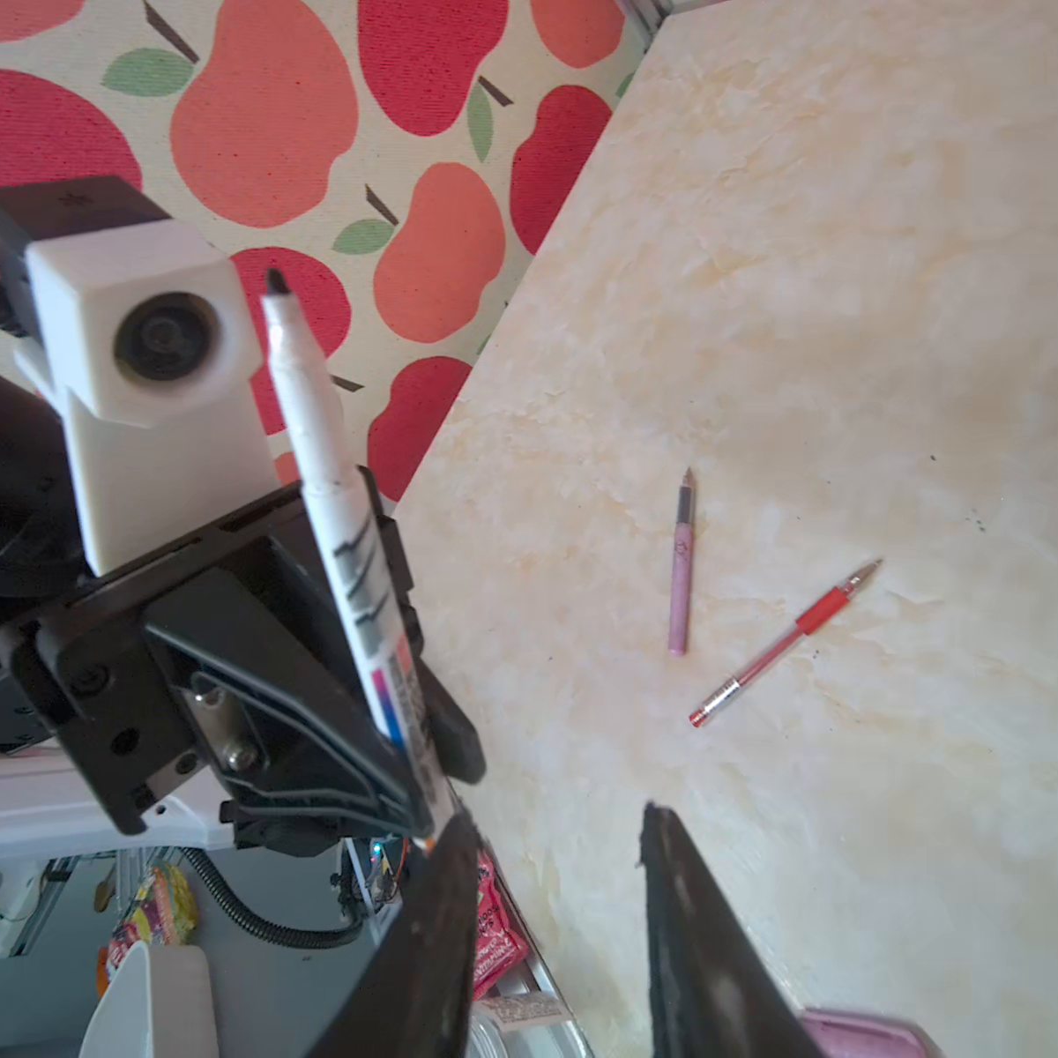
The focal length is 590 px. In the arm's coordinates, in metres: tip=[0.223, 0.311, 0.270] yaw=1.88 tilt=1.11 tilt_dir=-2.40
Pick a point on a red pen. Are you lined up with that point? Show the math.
Red pen: pixel (784, 642)
Where the gripper would land if it went straight down: (917, 835)
Gap right in the image ~ -0.044 m
Gap up in the image ~ 0.092 m
Image right, in the arm's axes = (cos(yaw), sin(yaw)) = (cos(1.88), sin(1.88)) = (-0.304, 0.953)
Image up, in the arm's axes = (-sin(yaw), cos(yaw)) = (-0.953, -0.304)
Move = gap right * image right + gap up * image up = -0.044 * (-0.304, 0.953) + 0.092 * (-0.953, -0.304) = (-0.074, -0.070) m
Target = tip + move = (0.223, 0.311) + (-0.074, -0.070) = (0.149, 0.241) m
Distance to move = sqrt((-0.074)**2 + (-0.070)**2) = 0.102 m
Lined up (within 0.02 m)? 0.102 >= 0.02, so no
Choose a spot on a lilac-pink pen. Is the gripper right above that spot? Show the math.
Lilac-pink pen: pixel (682, 578)
Where the gripper would land if it went straight down: (917, 835)
Gap right in the image ~ -0.103 m
Gap up in the image ~ 0.142 m
Image right, in the arm's axes = (cos(yaw), sin(yaw)) = (cos(1.88), sin(1.88)) = (-0.304, 0.953)
Image up, in the arm's axes = (-sin(yaw), cos(yaw)) = (-0.953, -0.304)
Move = gap right * image right + gap up * image up = -0.103 * (-0.304, 0.953) + 0.142 * (-0.953, -0.304) = (-0.104, -0.141) m
Target = tip + move = (0.223, 0.311) + (-0.104, -0.141) = (0.119, 0.170) m
Distance to move = sqrt((-0.104)**2 + (-0.141)**2) = 0.175 m
Lined up (within 0.02 m)? 0.175 >= 0.02, so no
